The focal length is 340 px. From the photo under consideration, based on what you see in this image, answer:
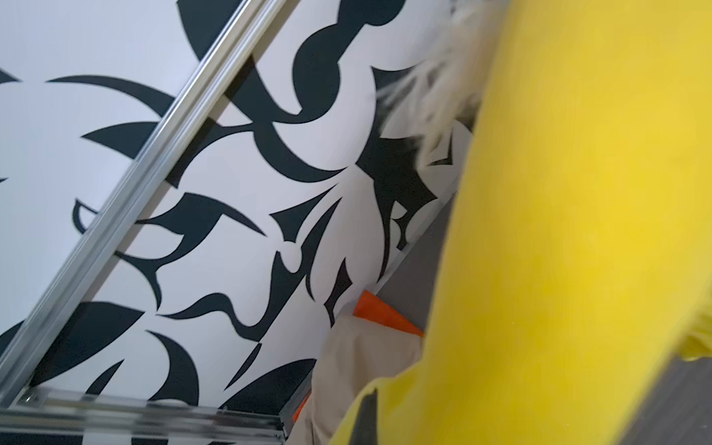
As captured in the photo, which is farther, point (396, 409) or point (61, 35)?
point (61, 35)

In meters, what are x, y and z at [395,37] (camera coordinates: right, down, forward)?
(0.060, -0.250, 0.488)

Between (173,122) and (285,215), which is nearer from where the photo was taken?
(173,122)

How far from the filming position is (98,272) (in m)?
0.422

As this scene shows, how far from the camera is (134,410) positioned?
1.774ft

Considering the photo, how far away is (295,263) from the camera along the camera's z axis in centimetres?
57.5

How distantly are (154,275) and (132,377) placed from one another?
6.63 inches

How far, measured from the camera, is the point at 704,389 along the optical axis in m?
0.301

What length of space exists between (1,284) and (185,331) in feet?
0.679

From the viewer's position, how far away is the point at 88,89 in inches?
14.50

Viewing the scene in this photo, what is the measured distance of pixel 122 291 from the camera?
1.544 feet

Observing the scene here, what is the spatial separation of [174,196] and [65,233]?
0.378ft

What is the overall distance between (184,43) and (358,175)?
0.279 metres

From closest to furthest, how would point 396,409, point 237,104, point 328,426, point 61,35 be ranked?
1. point 396,409
2. point 61,35
3. point 237,104
4. point 328,426

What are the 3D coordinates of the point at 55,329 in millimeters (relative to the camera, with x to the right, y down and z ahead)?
(-347, 116, 424)

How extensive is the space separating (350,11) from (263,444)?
2.344 feet

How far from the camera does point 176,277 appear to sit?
495mm

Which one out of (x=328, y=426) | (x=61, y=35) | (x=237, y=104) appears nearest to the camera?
(x=61, y=35)

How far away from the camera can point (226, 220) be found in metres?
0.493

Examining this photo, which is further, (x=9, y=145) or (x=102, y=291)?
(x=102, y=291)

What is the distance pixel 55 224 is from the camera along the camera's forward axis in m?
0.406

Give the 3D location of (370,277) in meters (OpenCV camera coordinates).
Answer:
(0.032, 0.099, 0.659)

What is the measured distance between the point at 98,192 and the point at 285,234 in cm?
23.1
